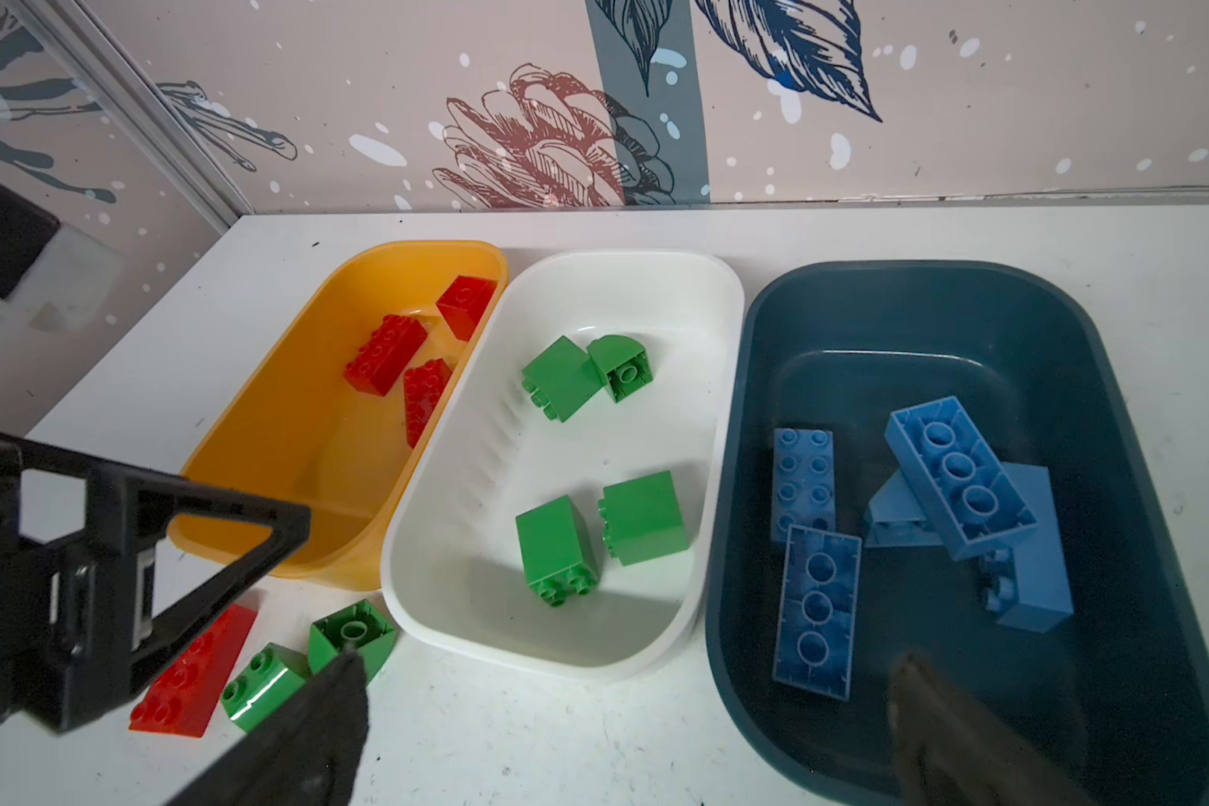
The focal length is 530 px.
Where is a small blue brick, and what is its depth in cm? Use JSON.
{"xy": [800, 448], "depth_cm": 29.3}
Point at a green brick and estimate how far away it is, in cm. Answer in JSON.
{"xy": [639, 506], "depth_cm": 28.0}
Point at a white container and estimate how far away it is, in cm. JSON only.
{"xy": [504, 457], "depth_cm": 35.0}
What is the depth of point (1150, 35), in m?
0.338
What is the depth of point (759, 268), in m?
0.415
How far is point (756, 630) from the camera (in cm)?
25.9
